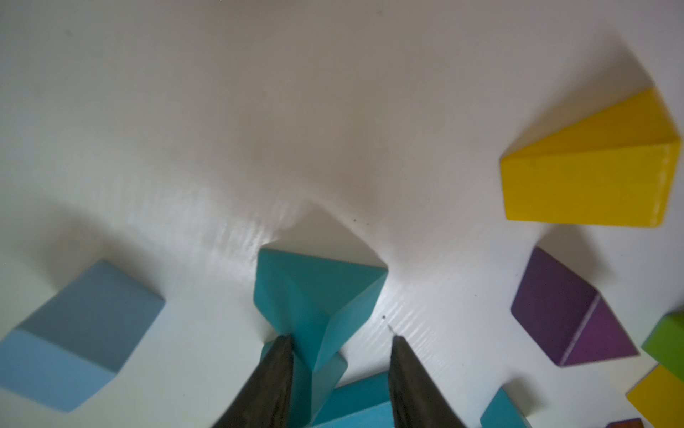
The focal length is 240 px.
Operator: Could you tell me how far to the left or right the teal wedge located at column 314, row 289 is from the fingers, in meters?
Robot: 0.010m to the left.
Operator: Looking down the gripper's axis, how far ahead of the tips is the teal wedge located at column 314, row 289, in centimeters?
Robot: About 0.5cm.
